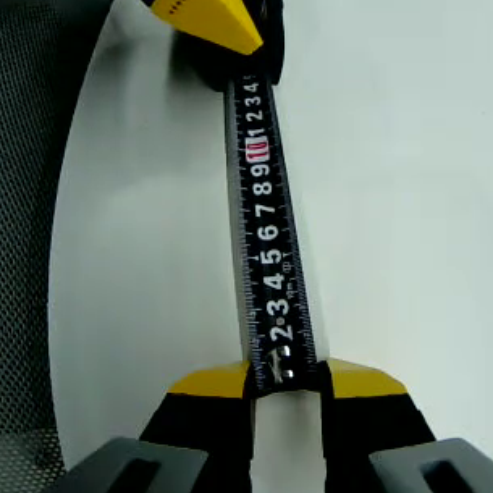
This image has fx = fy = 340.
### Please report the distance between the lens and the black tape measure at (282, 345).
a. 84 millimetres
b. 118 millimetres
b.

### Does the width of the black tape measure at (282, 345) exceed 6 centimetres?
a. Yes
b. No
b.

